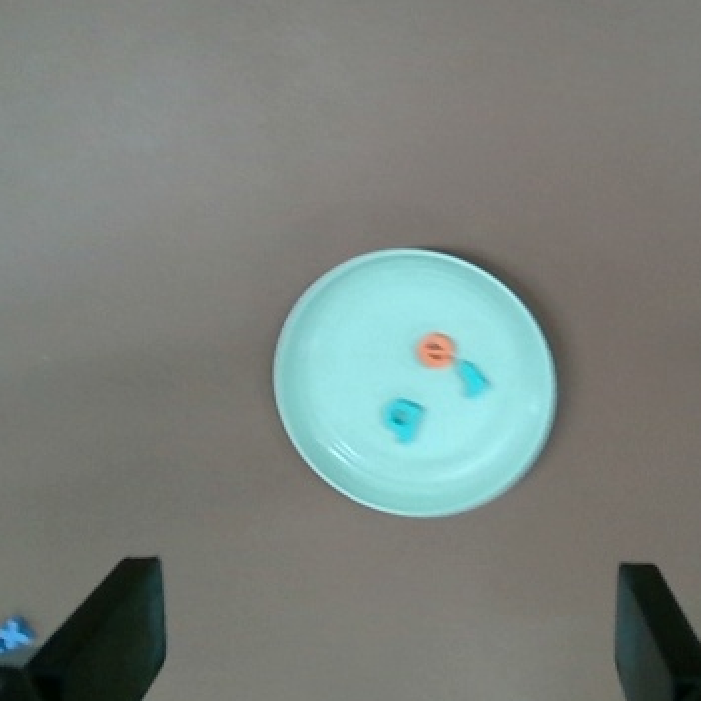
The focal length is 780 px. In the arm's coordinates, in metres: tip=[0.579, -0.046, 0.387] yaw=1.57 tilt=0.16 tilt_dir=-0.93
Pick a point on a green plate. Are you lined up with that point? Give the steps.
Green plate: pixel (410, 436)
Going straight down, the gripper lands at: (497, 268)
Error right in the picture ≈ -0.063 m
Error up in the picture ≈ -0.125 m
Picture right, in the arm's axes = (cos(yaw), sin(yaw)) = (cos(1.57), sin(1.57)) = (0.001, 1.000)
Picture up, in the arm's axes = (-sin(yaw), cos(yaw)) = (-1.000, 0.001)
Move = error right · picture right + error up · picture up = -0.063 · (0.001, 1.000) + (-0.125) · (-1.000, 0.001) = (0.125, -0.063) m
New position = tip + move = (0.579, -0.046) + (0.125, -0.063) = (0.704, -0.109) m
Distance to move = √(0.125² + (-0.063)²) = 0.140 m
Lined up (within 0.02 m)? 0.140 ≥ 0.02, so no
